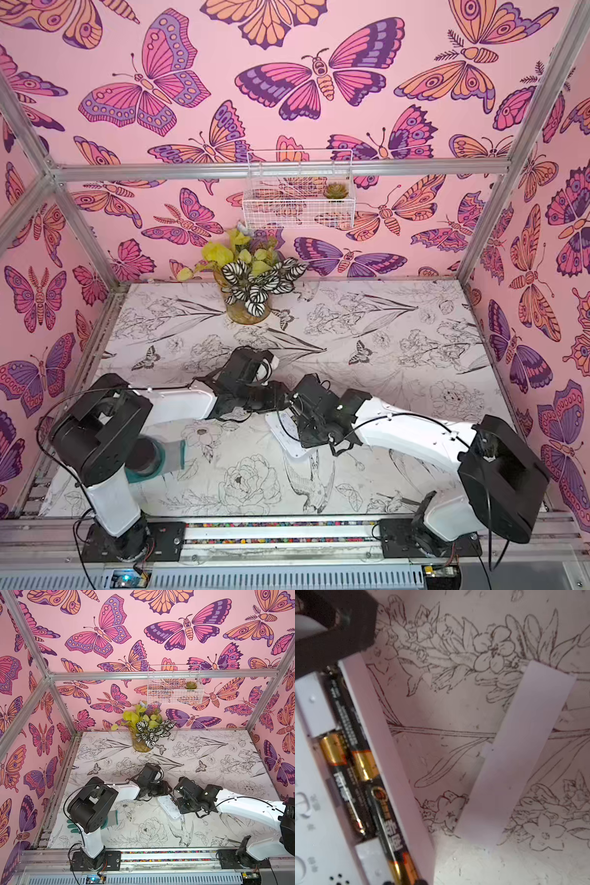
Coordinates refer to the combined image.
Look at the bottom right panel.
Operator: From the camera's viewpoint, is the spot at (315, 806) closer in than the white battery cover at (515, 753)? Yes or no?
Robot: yes
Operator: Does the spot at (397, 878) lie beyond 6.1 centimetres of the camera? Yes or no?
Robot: yes
